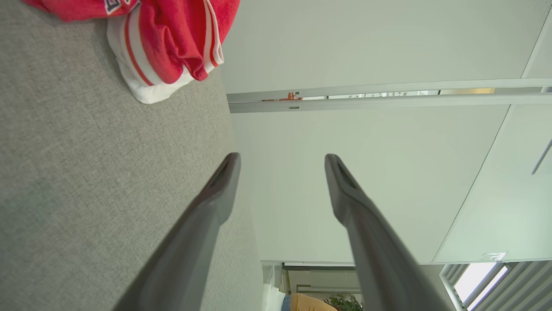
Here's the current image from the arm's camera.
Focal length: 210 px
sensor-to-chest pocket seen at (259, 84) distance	No chest pocket visible.
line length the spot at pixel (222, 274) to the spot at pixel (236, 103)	55.8 centimeters.
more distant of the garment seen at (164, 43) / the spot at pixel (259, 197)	The spot at pixel (259, 197).
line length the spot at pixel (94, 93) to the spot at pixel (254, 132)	67.0 centimeters.
